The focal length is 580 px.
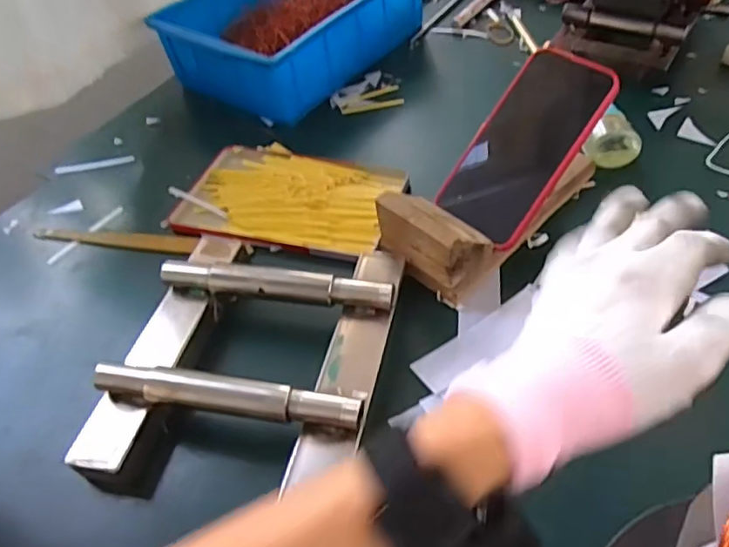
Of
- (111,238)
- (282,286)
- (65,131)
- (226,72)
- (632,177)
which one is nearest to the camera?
(282,286)

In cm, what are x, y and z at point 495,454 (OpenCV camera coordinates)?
(5.0, 6.8, 21.9)

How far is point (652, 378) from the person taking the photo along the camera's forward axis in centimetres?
22.9

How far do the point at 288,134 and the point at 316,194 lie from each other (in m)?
0.119

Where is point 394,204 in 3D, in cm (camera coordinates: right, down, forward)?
(2.4, -5.3, 44.3)

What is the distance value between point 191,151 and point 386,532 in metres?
0.607

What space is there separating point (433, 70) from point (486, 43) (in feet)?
0.268

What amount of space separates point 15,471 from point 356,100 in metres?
0.463

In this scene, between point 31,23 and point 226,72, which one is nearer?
point 31,23

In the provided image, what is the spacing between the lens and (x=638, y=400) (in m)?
0.229

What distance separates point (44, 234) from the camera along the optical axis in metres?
0.567

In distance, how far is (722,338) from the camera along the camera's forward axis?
235 mm

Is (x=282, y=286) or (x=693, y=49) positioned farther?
(x=693, y=49)

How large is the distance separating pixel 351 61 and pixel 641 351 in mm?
539

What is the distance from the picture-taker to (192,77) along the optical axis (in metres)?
0.686

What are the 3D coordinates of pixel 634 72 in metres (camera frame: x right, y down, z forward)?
(0.292, -0.217, 0.594)

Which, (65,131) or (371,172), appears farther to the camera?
(65,131)

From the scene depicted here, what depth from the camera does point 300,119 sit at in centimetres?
63.6

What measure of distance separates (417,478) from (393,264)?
0.245 metres

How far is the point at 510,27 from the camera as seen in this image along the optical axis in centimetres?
72.1

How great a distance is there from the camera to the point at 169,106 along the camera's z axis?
71.1cm

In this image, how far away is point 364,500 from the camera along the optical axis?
217 millimetres

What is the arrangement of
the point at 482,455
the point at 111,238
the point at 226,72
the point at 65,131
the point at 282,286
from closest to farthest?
1. the point at 482,455
2. the point at 282,286
3. the point at 111,238
4. the point at 226,72
5. the point at 65,131
